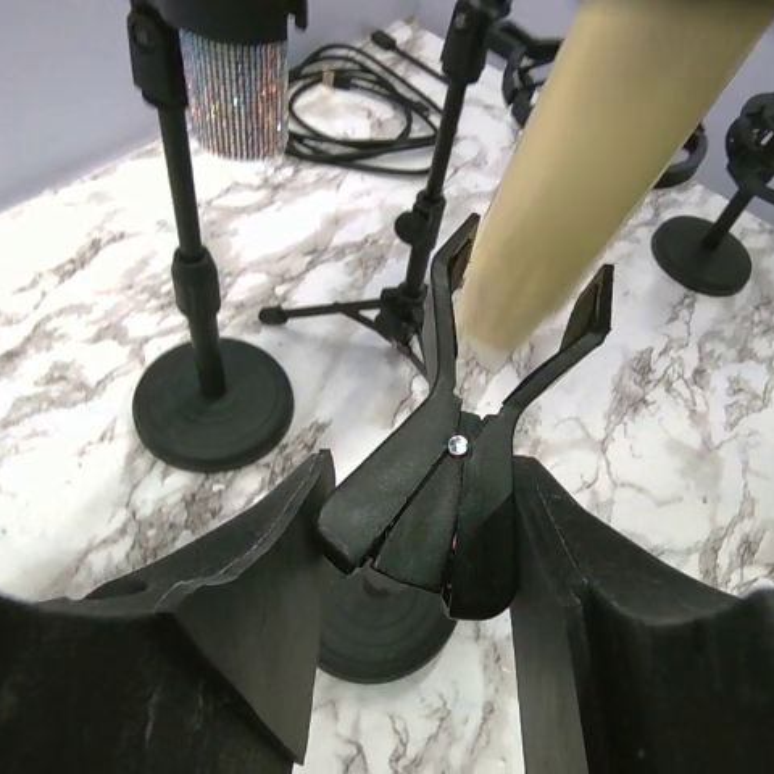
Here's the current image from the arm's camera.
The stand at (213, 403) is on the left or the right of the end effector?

left

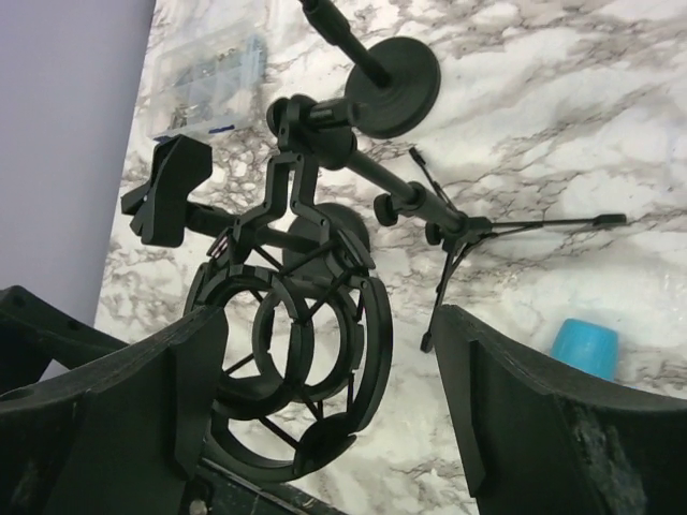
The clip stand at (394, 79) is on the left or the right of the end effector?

right

